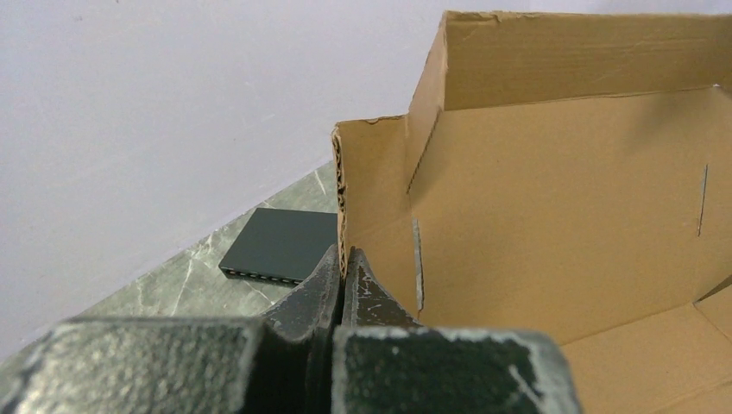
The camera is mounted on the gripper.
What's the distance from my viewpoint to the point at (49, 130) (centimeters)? The depth is 36.6 centimeters.
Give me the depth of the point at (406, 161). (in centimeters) Depth: 20.8 centimeters.
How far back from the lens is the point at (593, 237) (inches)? The camera is 10.3 inches from the point at (593, 237).
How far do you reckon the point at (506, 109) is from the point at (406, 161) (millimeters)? They're about 68 millimeters apart.
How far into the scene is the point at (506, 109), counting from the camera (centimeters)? The point at (506, 109) sits about 21.7 centimeters away.
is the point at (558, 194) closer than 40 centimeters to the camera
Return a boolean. true
